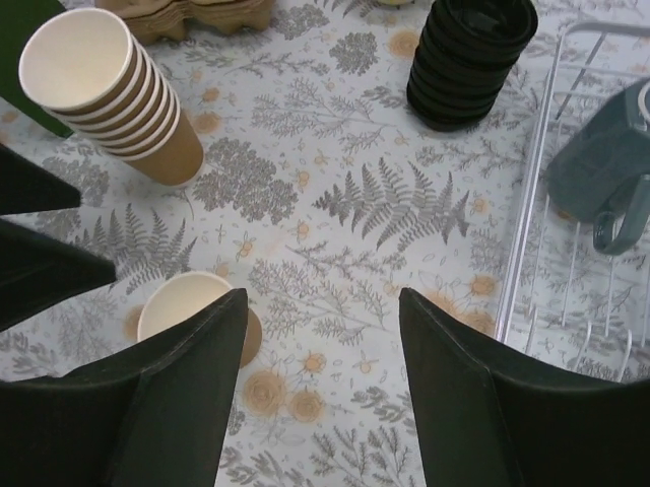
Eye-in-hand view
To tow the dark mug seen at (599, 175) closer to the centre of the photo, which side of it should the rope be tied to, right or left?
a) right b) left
b
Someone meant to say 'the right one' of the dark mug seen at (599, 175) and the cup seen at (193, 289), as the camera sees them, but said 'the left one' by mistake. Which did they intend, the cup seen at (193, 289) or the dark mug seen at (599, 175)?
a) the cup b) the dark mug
b
